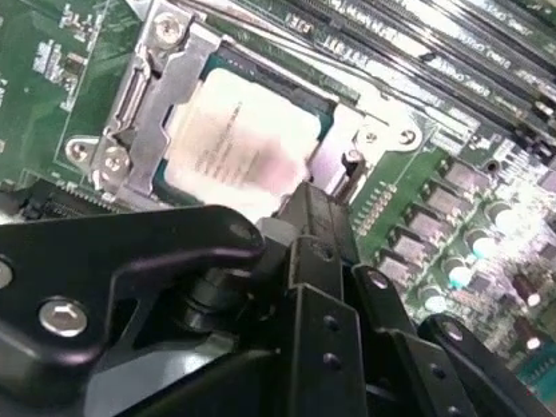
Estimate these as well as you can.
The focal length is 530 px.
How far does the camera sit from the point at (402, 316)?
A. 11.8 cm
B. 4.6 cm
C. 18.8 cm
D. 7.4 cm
A
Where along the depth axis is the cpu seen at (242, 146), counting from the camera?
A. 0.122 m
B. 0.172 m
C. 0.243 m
B
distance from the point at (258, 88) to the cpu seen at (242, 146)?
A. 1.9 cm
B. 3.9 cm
A
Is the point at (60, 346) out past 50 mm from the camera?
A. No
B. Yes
B
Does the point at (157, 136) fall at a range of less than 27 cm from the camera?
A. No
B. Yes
B
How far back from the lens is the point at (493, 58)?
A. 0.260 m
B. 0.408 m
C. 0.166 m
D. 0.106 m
C
